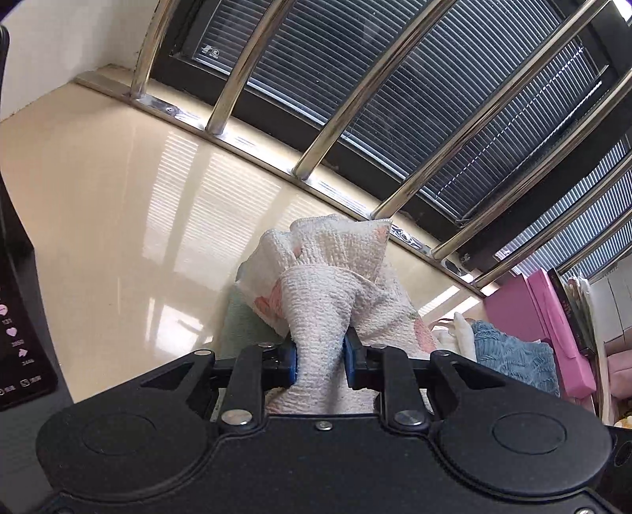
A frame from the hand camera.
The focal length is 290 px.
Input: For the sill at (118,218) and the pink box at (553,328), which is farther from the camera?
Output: The pink box sits farther back.
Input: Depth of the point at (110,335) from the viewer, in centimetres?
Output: Roughly 15.7 centimetres from the viewpoint.
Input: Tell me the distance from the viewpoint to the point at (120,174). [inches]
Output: Around 9.0 inches.
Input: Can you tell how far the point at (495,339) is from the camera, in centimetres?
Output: I'd say 28.6 centimetres.
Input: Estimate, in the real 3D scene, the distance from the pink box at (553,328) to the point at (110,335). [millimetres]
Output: Just about 579 millimetres.
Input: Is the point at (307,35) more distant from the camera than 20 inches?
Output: no
